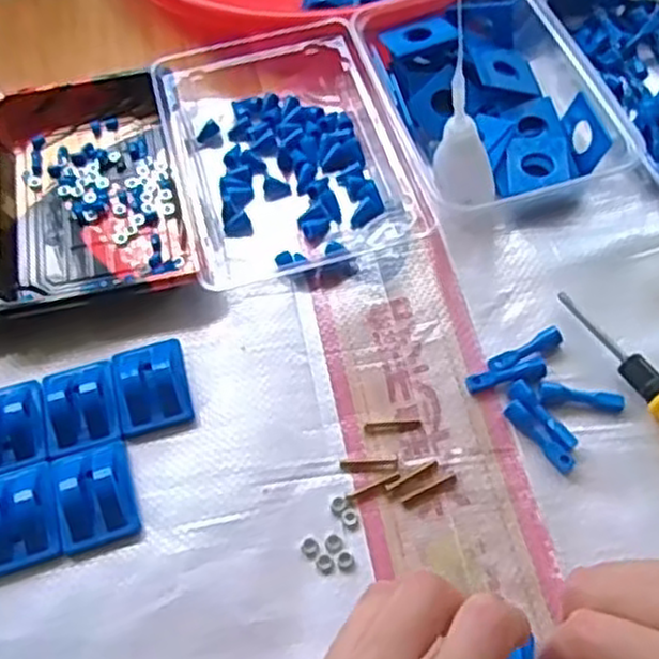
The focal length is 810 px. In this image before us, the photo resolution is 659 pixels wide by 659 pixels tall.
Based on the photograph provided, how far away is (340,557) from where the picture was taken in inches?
13.78

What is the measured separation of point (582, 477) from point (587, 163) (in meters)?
0.179

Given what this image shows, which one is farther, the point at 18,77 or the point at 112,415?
the point at 18,77

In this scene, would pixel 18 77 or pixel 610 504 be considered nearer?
pixel 610 504

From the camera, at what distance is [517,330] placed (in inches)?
15.74

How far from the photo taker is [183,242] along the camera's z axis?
43.9 centimetres

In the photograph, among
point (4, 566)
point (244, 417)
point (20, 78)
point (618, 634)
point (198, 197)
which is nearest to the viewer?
point (618, 634)

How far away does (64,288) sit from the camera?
0.427m

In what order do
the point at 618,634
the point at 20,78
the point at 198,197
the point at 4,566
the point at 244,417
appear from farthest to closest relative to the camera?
the point at 20,78 → the point at 198,197 → the point at 244,417 → the point at 4,566 → the point at 618,634

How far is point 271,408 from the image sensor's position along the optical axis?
38.8 centimetres

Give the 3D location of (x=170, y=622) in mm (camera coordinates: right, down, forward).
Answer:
(-65, 119, 340)

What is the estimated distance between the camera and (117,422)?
0.382 m

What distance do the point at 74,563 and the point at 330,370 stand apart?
0.468 feet

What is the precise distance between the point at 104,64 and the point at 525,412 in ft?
1.140

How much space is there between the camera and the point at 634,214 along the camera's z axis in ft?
1.433

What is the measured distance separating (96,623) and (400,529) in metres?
0.132

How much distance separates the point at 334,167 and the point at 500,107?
0.337 feet

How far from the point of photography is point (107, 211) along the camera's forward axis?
45.4 cm

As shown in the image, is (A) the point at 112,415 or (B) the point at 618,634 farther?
(A) the point at 112,415

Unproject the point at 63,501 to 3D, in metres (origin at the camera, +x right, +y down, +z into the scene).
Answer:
(-0.116, 0.074, 0.357)

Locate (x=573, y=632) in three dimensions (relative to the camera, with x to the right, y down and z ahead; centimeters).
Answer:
(8.1, 10.1, 27.9)

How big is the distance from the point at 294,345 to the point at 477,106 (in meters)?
0.181

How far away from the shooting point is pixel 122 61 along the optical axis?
51.9 centimetres
